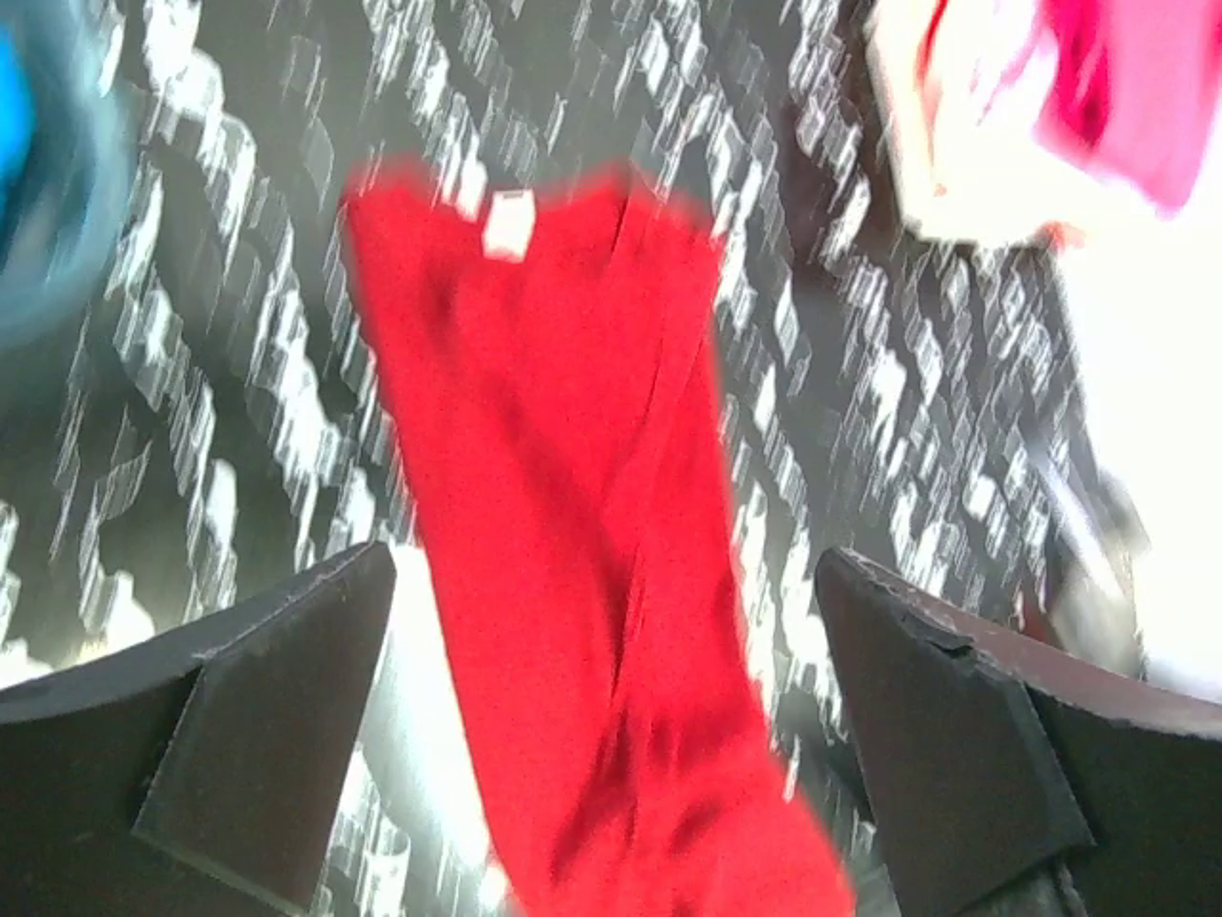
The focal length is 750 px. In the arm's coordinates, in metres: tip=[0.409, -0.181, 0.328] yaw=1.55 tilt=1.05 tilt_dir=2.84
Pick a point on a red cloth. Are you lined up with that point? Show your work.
Red cloth: at (548, 386)
Spot straight below the gripper: (375, 553)
Gap right in the picture ~ 0.101 m
Gap up in the picture ~ 0.107 m
Picture right, in the arm's axes = (cos(yaw), sin(yaw)) = (cos(1.55), sin(1.55)) = (0.021, 1.000)
Picture up, in the arm's axes = (-sin(yaw), cos(yaw)) = (-1.000, 0.021)
Move = gap right * picture right + gap up * picture up = 0.101 * (0.021, 1.000) + 0.107 * (-1.000, 0.021) = (-0.105, 0.103) m
Target = tip + move = (0.409, -0.181) + (-0.105, 0.103) = (0.304, -0.078) m
Distance to move = sqrt((-0.105)**2 + 0.103**2) = 0.147 m
Lined up (within 0.02 m)? 0.147 >= 0.02, so no
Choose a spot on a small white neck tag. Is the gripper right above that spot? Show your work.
Small white neck tag: at (510, 214)
Spot straight below the gripper: (375, 553)
Gap right in the picture ~ 0.073 m
Gap up in the picture ~ 0.219 m
Picture right, in the arm's axes = (cos(yaw), sin(yaw)) = (cos(1.55), sin(1.55)) = (0.021, 1.000)
Picture up, in the arm's axes = (-sin(yaw), cos(yaw)) = (-1.000, 0.021)
Move = gap right * picture right + gap up * picture up = 0.073 * (0.021, 1.000) + 0.219 * (-1.000, 0.021) = (-0.217, 0.078) m
Target = tip + move = (0.409, -0.181) + (-0.217, 0.078) = (0.192, -0.103) m
Distance to move = sqrt((-0.217)**2 + 0.078**2) = 0.231 m
Lined up (within 0.02 m)? 0.231 >= 0.02, so no
